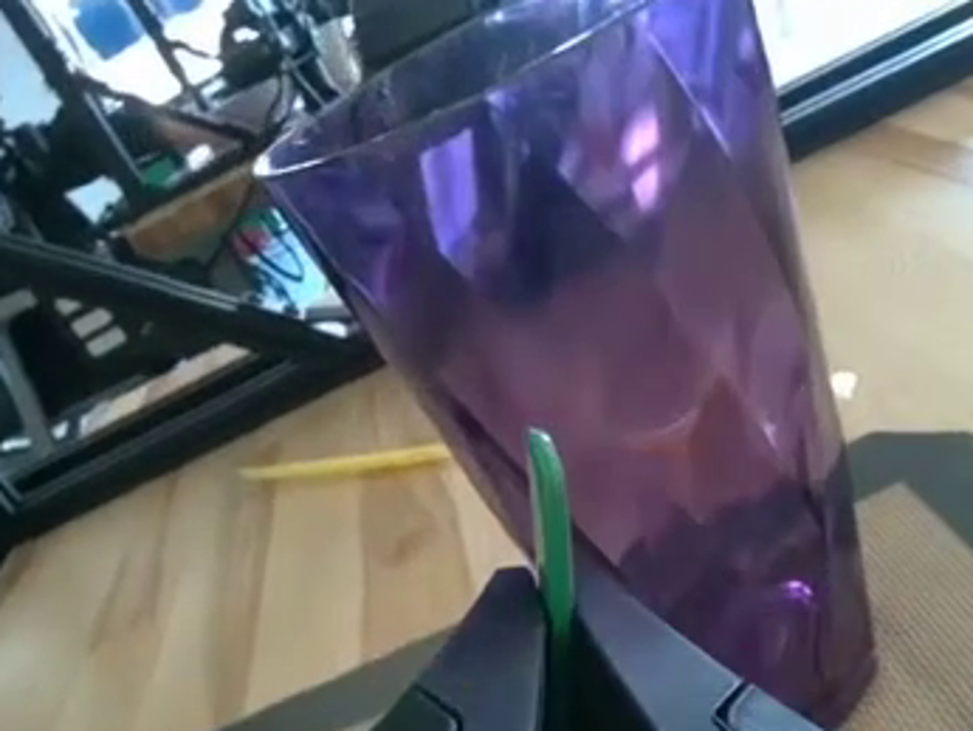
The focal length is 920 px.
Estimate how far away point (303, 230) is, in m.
0.15
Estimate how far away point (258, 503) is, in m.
0.43
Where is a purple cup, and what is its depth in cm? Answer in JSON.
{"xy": [531, 190], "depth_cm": 12.9}
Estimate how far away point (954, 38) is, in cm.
46.4
